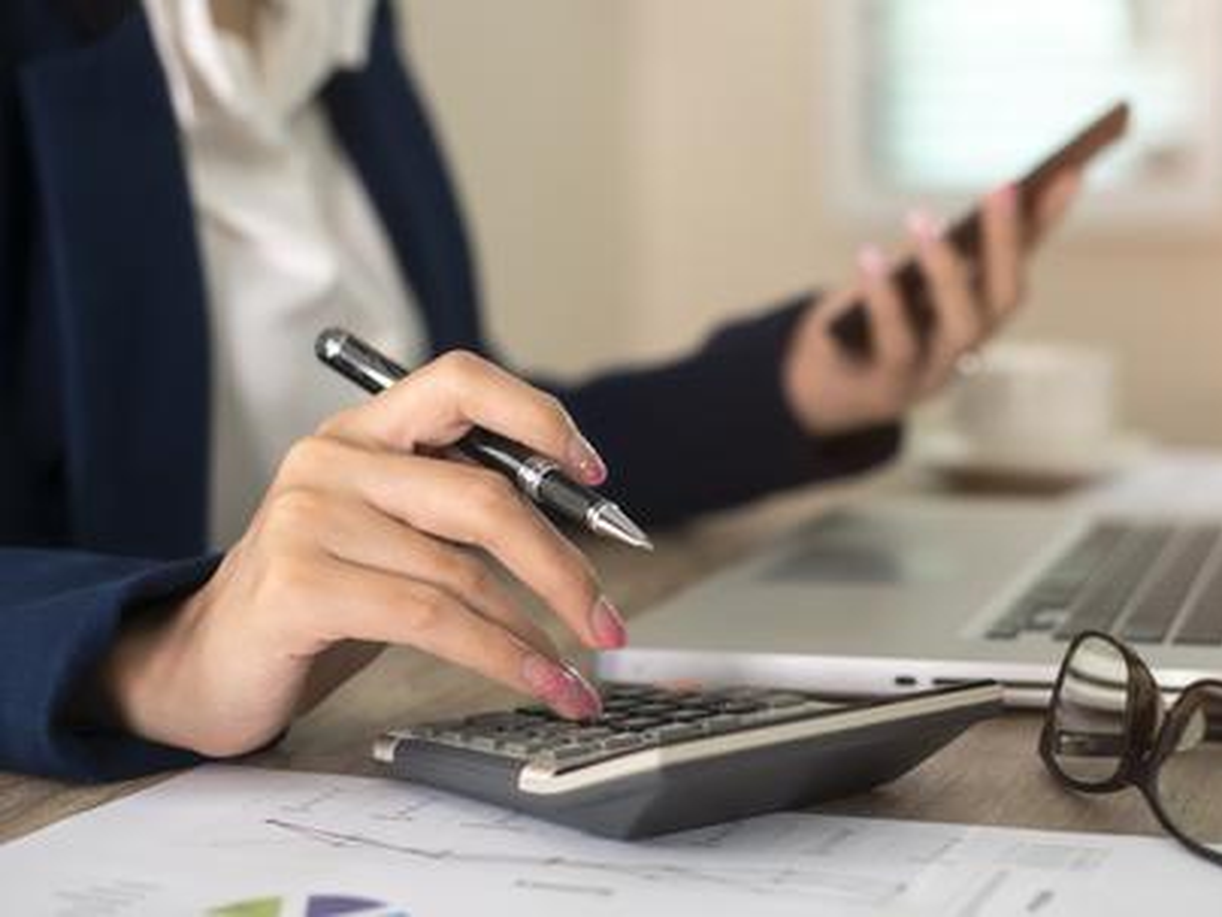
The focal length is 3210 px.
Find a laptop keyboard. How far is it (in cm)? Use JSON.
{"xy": [1187, 585], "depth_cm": 119.3}
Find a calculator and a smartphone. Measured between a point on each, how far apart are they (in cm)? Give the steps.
Calculator: pixel (685, 755), depth ≈ 87.6 cm
Smartphone: pixel (969, 234), depth ≈ 141.2 cm
Gap across the image ≈ 20.7 cm
Depth gap = 141.2 − 87.6 = 53.6 cm
Distance = √(gap across the image² + depth gap²) = √(20.7² + 53.6²) = 57.5 cm
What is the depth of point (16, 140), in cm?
120.9
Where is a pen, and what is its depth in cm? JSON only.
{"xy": [491, 446], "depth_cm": 96.5}
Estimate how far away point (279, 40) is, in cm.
137.3
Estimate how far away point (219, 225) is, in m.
1.332
